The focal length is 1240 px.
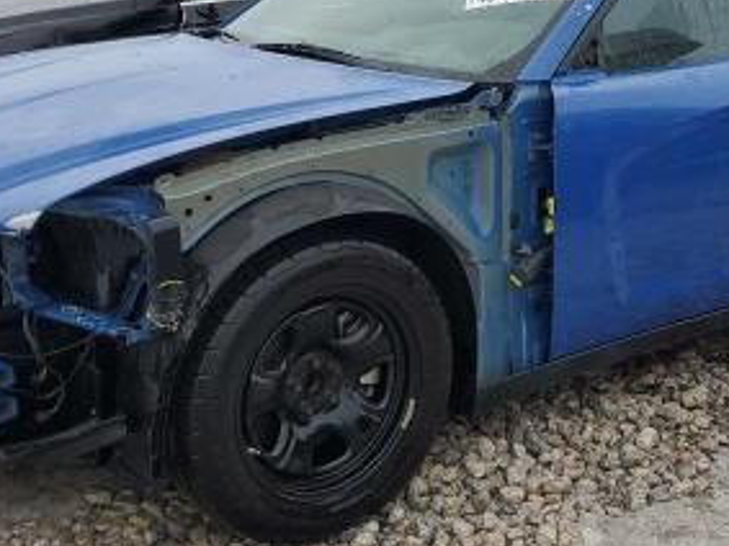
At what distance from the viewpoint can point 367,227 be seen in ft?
10.3

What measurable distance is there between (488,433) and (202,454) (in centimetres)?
116

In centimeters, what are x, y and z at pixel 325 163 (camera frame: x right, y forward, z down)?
(-9, 302, -27)

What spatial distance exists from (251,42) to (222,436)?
1523 millimetres

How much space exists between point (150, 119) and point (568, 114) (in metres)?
1.09

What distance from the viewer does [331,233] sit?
10.1 feet

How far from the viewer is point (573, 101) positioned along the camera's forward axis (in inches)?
131

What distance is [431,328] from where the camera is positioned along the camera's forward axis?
3219 millimetres

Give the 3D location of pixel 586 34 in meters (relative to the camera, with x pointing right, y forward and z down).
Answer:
(0.62, 3.44, -0.67)

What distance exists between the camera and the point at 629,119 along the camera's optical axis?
341 centimetres

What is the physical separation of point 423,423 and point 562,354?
18.9 inches

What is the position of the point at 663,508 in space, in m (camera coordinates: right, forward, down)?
(0.83, 3.44, 0.65)

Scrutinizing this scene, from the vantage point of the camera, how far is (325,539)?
3242mm

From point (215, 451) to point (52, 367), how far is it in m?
0.44

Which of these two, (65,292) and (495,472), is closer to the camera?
(65,292)

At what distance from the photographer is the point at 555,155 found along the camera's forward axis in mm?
3305

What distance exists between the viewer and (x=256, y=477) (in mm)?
3056

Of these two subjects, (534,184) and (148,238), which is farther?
(534,184)

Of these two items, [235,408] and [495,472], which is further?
[495,472]

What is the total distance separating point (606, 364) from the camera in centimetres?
363

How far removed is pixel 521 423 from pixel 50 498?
1400mm
